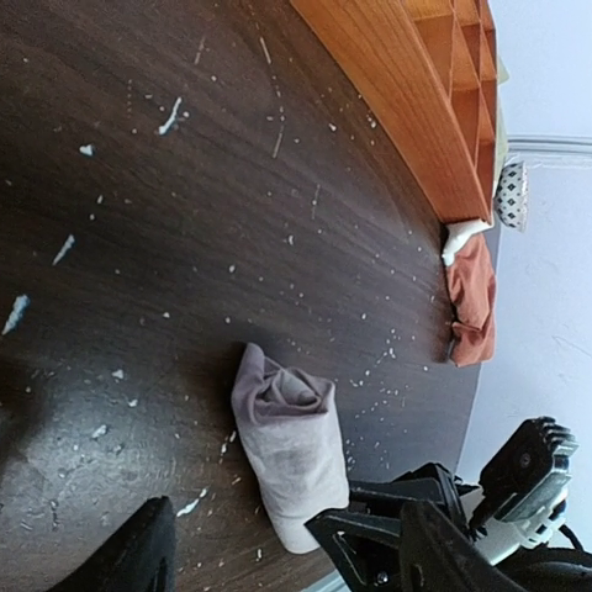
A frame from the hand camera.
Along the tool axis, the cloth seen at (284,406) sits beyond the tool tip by 68 mm.
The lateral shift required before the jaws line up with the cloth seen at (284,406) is 3 mm to the left.
